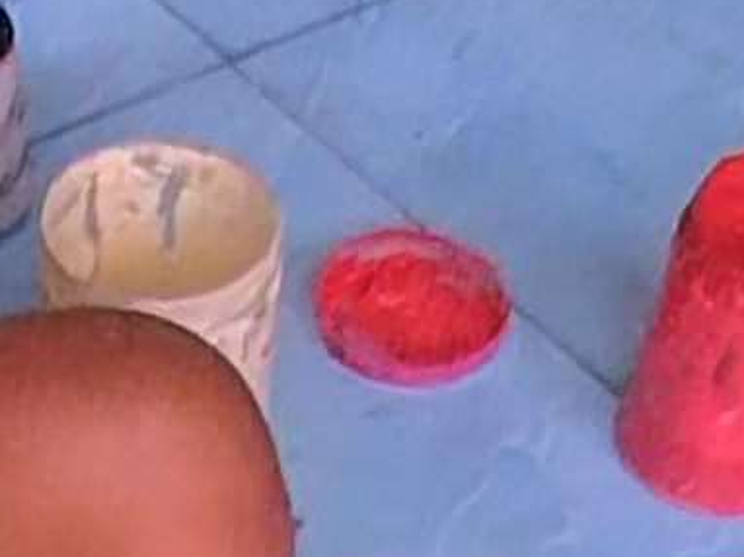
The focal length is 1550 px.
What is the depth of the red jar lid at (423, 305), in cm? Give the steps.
Edge pixels: (311, 303), (510, 303)
True size: about 9.3 cm
Size in pixels = 510 - 311 = 199 px
Distance = focal length * true size / size in pixels = 1550 * 9.3 / 199 = 72.4 cm
